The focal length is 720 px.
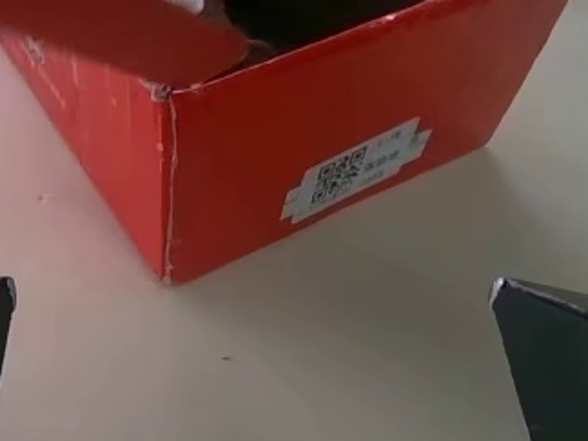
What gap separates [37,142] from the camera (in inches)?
8.38

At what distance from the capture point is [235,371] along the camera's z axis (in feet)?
0.561

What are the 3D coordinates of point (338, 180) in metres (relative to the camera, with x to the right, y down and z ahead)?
(0.011, -0.010, 0.195)

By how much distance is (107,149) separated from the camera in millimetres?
178

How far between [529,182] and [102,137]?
0.127 m

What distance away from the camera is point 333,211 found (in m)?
0.208

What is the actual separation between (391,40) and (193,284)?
0.254 feet

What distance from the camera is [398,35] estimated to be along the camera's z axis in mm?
162

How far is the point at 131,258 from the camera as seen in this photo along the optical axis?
190mm

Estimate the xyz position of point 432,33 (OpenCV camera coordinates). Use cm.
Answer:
(3.1, -4.2, 17.0)

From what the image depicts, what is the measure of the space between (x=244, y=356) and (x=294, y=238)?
1.63 inches

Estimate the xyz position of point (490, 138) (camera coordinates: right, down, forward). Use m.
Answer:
(0.061, -0.025, 0.236)

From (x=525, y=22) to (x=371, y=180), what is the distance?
0.055 m

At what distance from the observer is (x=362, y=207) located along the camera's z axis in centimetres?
21.2

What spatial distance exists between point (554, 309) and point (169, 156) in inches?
3.31

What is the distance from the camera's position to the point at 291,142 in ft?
0.551

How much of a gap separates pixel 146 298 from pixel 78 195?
0.041 meters

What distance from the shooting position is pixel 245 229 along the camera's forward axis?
186 millimetres
